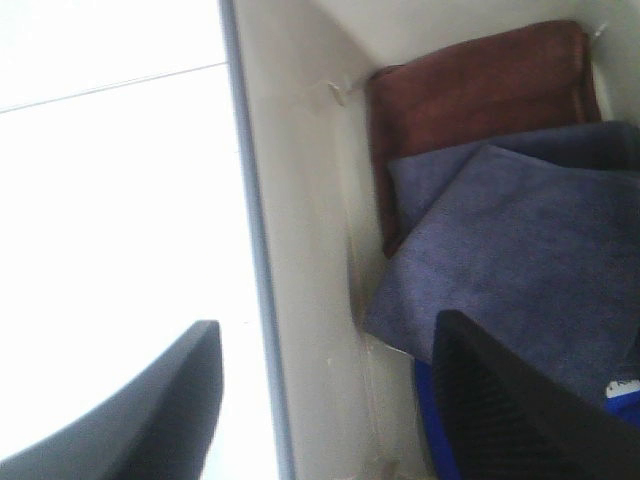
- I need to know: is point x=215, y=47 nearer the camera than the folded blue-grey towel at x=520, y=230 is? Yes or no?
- no
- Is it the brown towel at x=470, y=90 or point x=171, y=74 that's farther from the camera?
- point x=171, y=74
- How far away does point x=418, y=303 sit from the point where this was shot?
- 33.9 cm
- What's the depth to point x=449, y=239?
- 34.7 cm
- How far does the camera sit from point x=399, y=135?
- 39.9 cm
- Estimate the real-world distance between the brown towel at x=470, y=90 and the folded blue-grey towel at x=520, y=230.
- 11.9 cm
